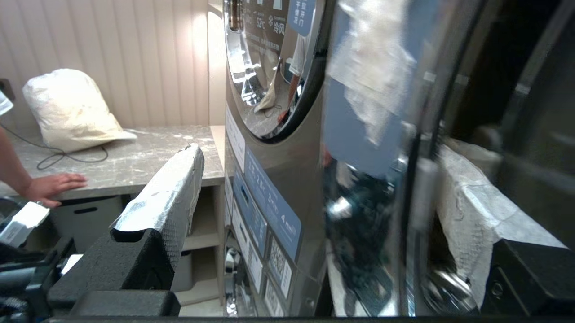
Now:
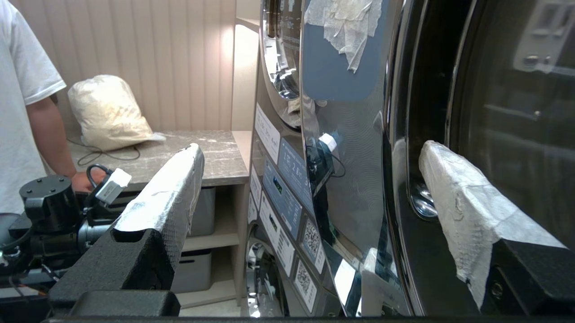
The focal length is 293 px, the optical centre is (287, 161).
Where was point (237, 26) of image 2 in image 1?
[209, 13]
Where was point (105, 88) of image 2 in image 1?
[65, 84]
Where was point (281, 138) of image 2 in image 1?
[246, 145]
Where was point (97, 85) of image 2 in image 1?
[56, 80]
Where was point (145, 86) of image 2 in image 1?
[112, 80]
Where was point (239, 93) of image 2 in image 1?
[215, 85]
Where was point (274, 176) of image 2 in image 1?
[242, 185]
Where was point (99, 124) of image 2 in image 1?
[59, 123]
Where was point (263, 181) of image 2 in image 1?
[233, 186]
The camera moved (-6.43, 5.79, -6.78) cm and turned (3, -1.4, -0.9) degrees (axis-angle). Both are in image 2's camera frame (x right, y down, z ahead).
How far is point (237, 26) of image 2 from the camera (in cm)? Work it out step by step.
In image 1: (209, 13)
Lens distortion: small
With the camera's turn undone = (209, 13) rotated by (-3, 1.4, 0.9) degrees = (221, 31)
Shift in x = 221 - 237 = -16 px
Pixels from centre = 221 - 287 = -66 px
Depth = (focal length * move right - pixels from centre * move ahead) / shift = (293 * (-6.43) - (-66) * (-6.78)) / (-16) = (-1883.99 - 447.48) / (-16) = -2331.47 / (-16) = 145.7 cm
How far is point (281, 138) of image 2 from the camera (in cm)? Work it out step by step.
In image 1: (246, 145)
Lens distortion: small
With the camera's turn undone = (246, 145) rotated by (-3, 1.4, 0.9) degrees = (253, 160)
Shift in x = 253 - 281 = -28 px
Pixels from centre = 253 - 287 = -34 px
Depth = (focal length * move right - pixels from centre * move ahead) / shift = (293 * (-6.43) - (-34) * (-6.78)) / (-28) = (-1883.99 - 230.52) / (-28) = -2114.51 / (-28) = 75.5 cm
